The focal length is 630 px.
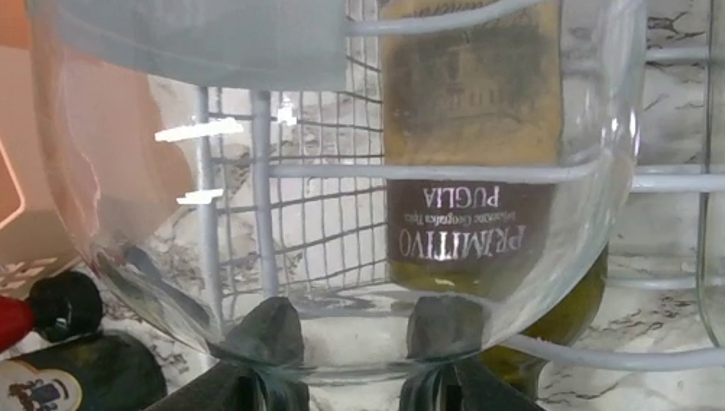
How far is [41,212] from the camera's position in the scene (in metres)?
0.280

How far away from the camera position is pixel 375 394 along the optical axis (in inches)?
4.32

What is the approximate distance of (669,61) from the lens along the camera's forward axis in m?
0.234

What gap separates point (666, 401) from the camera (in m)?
0.241

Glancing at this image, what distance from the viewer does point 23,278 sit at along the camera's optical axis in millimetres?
359

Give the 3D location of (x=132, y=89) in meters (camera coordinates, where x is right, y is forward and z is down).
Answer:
(-0.034, 0.095, -0.017)

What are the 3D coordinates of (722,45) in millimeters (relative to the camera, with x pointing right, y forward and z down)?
(131, 226, -58)

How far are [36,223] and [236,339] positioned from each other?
0.231m

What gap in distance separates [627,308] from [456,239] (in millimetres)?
174

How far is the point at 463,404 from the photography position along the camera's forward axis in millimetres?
92

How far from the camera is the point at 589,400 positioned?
0.254m

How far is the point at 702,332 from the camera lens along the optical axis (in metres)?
0.234

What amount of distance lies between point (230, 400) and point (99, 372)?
0.899ft

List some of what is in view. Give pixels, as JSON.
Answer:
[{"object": "clear glass wine bottle", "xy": [330, 119]}]
